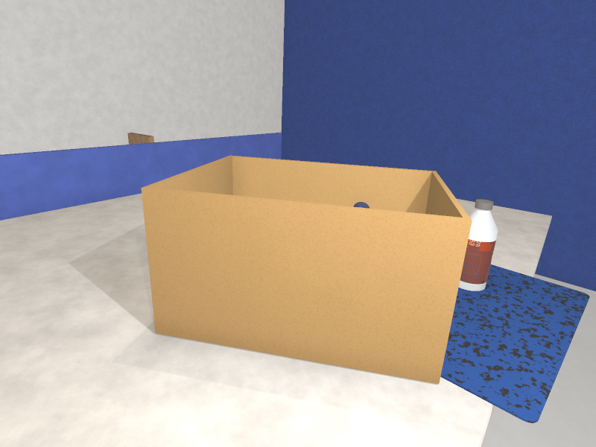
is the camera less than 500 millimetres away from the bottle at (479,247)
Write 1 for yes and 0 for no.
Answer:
0
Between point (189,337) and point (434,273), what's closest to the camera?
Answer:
point (434,273)
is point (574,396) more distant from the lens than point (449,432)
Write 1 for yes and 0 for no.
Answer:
1
